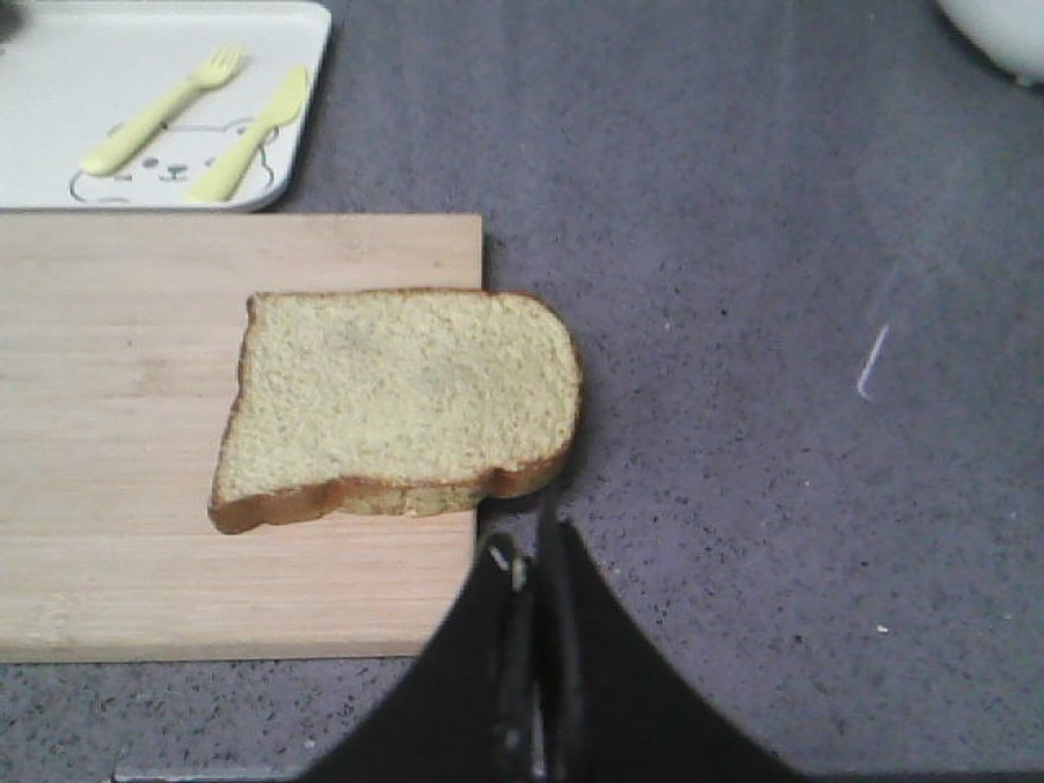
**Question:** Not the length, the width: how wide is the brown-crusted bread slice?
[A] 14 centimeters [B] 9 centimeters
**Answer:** A

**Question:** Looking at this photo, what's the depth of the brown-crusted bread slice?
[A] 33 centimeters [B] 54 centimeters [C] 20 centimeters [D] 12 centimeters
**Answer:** A

